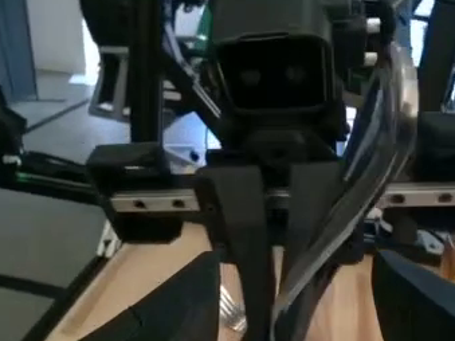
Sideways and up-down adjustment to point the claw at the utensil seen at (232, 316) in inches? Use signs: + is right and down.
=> [-1.8, 8.8]
